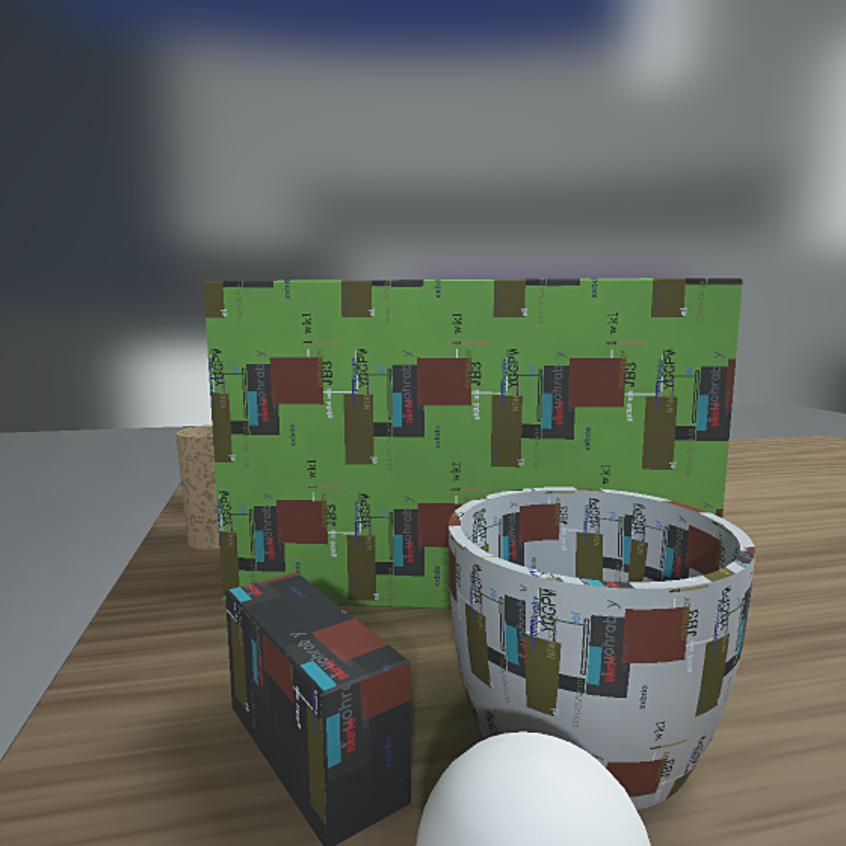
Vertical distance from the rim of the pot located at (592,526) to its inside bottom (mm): 77
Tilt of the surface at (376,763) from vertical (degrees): 0
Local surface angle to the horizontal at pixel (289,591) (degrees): 0
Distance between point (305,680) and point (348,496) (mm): 146
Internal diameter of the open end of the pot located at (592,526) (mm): 92
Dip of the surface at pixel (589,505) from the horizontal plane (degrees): 90
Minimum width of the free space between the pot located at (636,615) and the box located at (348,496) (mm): 44
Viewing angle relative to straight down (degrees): 80
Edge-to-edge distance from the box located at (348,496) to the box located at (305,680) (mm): 71
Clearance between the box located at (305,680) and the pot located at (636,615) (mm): 23
